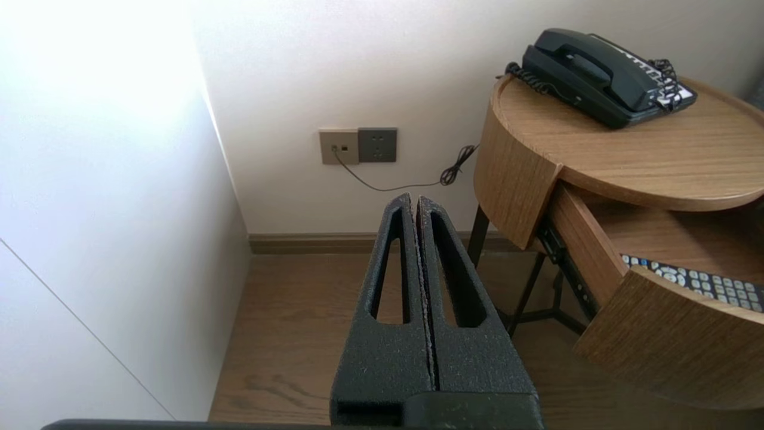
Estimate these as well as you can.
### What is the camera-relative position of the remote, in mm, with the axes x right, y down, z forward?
(374, 75, 407)

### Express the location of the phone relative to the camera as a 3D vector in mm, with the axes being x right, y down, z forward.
(330, -180, 524)

